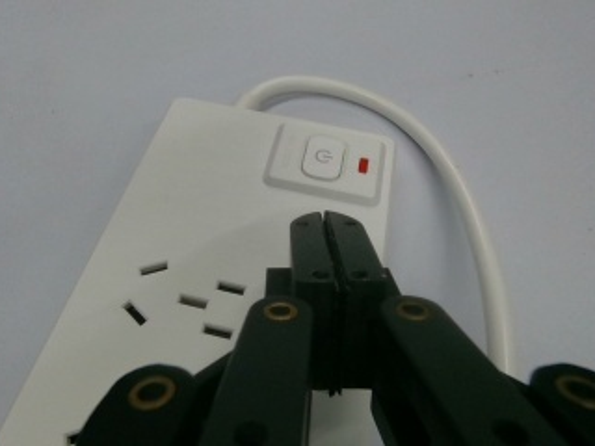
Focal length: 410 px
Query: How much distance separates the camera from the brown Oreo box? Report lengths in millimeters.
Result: I don't see a brown Oreo box.
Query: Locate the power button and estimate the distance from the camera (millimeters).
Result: (324, 157), 138 millimetres
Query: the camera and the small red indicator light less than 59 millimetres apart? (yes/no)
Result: No.
